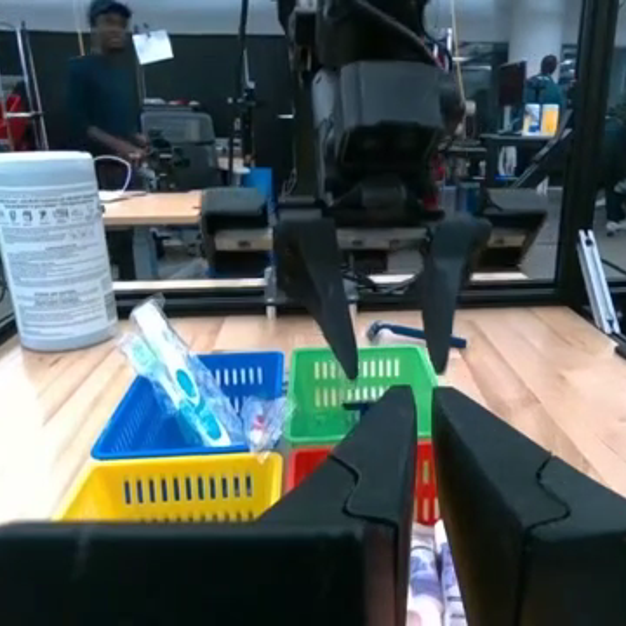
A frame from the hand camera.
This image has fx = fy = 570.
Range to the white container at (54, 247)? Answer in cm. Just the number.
59.5
